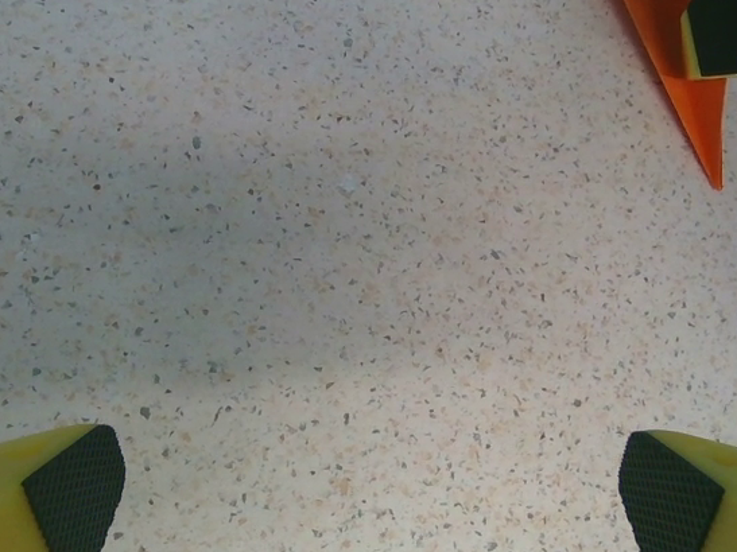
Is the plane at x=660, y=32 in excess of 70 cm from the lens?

no

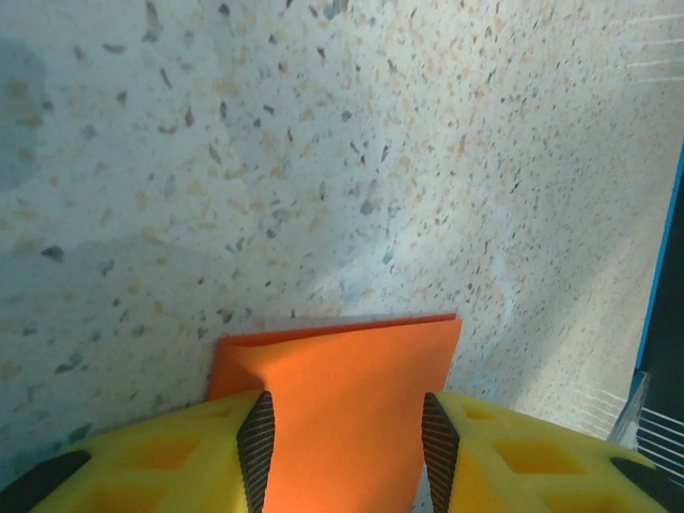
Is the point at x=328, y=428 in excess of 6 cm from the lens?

yes

